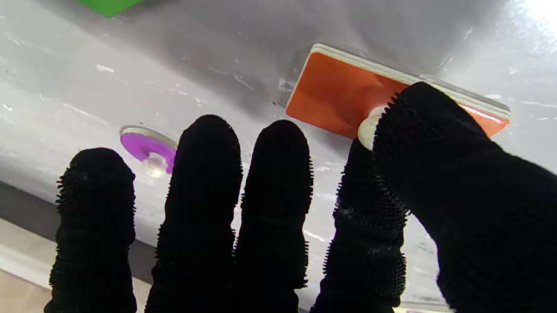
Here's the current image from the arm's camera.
At what distance from the camera does the spot at (169, 72) appear? About 115 millimetres
What's the distance from my viewpoint to the purple disc near (148, 148)? About 169 millimetres
From the camera, how far is the spot at (196, 39)? About 99 millimetres
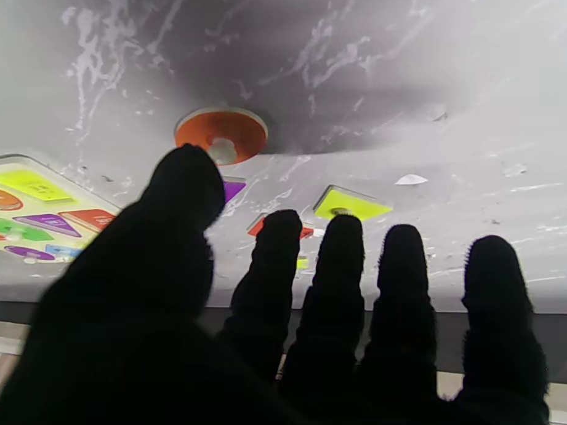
At what distance from the camera does the spot at (259, 224) appear? About 259 millimetres
What's the distance from my viewpoint to the orange disc near (221, 133)? About 163 millimetres
From the camera, how far is the spot at (321, 86)? About 135 millimetres
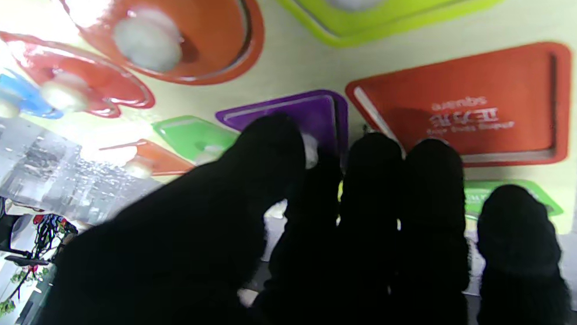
At what distance from the camera does the spot at (490, 50) appear? About 64 millimetres
What's the distance from my viewpoint to the spot at (155, 125)? About 144 millimetres
From the camera, how far is the puzzle board near (310, 64)? About 83 millimetres
